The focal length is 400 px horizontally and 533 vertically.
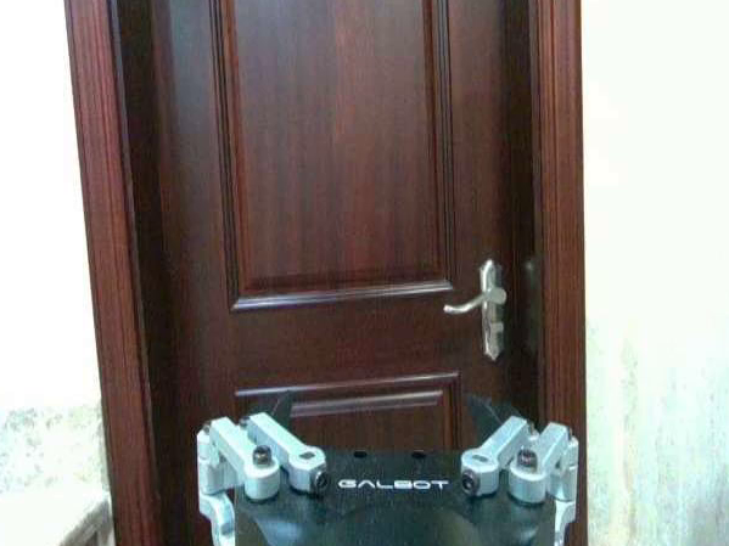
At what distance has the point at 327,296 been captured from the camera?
0.765 metres

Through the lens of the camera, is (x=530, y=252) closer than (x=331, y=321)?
Yes

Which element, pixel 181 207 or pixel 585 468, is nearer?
pixel 585 468

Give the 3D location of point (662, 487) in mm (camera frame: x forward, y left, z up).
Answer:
(693, -520, -281)

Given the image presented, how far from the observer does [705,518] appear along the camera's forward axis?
2.285 ft

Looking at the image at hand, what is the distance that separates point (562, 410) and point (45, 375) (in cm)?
87.8

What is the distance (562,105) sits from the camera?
0.648 m

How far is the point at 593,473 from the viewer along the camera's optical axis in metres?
0.691

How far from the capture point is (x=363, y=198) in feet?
2.499

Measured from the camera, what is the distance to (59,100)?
0.657 m

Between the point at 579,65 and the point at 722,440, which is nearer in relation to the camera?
the point at 579,65

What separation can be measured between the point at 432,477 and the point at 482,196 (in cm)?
68.5

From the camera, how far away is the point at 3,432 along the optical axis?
65.4 cm

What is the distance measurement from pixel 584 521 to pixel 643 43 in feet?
2.001

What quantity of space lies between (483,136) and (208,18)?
1.785ft

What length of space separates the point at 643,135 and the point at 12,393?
1.118 metres

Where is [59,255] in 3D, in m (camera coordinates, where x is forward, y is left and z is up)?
(0.664, 0.520, 0.022)

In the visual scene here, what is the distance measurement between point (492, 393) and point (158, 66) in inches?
31.08

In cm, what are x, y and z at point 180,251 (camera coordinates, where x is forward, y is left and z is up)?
(75.3, 35.2, 3.1)

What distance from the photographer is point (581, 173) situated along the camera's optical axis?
64.9 centimetres

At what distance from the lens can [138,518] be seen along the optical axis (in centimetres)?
66.2
